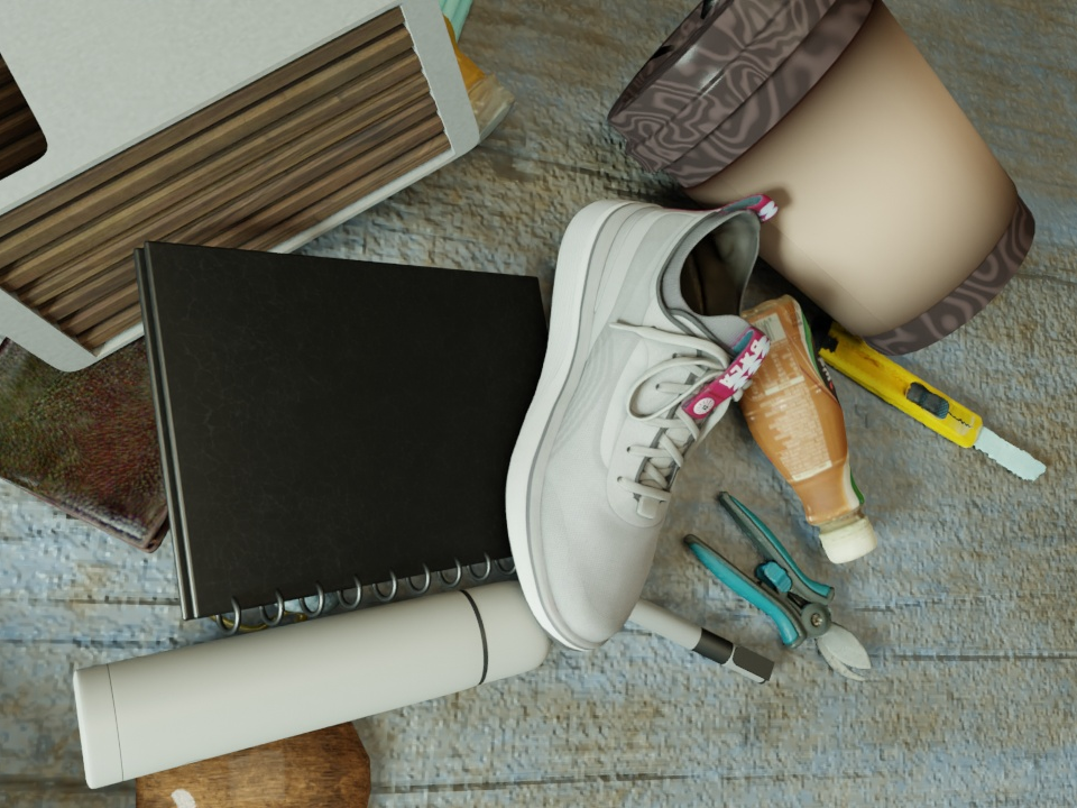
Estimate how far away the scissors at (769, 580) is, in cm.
64.1
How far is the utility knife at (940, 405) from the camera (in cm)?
70.9
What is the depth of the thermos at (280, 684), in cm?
51.0
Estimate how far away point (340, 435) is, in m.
0.509
